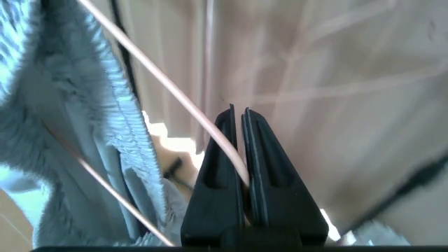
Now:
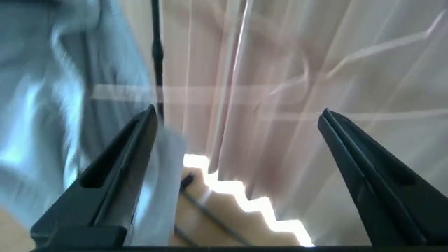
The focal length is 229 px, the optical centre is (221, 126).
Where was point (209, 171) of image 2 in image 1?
[197, 152]
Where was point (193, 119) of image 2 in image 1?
[173, 104]
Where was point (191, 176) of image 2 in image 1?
[179, 160]
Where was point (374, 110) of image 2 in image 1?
[349, 81]
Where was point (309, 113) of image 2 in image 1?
[285, 92]
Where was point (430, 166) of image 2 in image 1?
[403, 131]
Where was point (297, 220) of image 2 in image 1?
hidden
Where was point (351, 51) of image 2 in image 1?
[323, 22]
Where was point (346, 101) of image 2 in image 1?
[322, 74]
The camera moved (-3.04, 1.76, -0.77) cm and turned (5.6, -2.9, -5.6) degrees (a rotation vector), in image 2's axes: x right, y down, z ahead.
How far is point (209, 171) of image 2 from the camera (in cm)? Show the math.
Match in image 1: (197, 152)
Lens distortion: small
Corrected for the turn = (197, 152) rotated by (-5.6, 2.9, 5.6) degrees = (205, 173)
Shift in x = 205 - 209 = -4 px, too small to triangulate
Depth ≈ 124.5 cm
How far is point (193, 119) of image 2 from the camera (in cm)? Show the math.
Match in image 1: (173, 104)
Lens distortion: small
Corrected for the turn = (173, 104) rotated by (-5.6, 2.9, 5.6) degrees = (186, 123)
Shift in x = 186 - 193 = -7 px, too small to triangulate
Depth ≈ 107.9 cm
